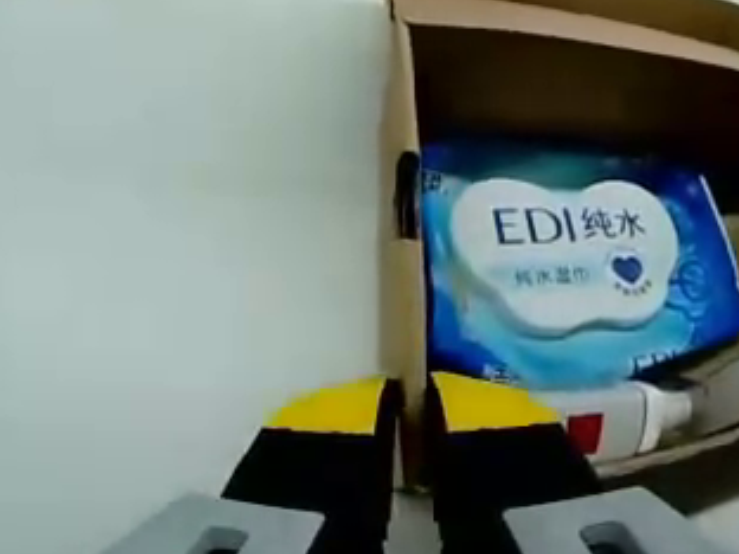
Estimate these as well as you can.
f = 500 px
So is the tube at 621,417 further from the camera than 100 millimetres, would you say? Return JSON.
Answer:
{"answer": true}
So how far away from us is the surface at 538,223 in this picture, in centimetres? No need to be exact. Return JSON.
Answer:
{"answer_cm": 20}
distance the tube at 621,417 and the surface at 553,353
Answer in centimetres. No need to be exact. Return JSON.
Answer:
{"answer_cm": 4}
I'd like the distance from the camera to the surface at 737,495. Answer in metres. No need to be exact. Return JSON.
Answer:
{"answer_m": 0.18}
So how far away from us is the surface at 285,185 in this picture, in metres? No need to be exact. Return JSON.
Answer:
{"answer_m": 0.24}
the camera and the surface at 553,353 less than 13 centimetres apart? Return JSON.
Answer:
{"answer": false}
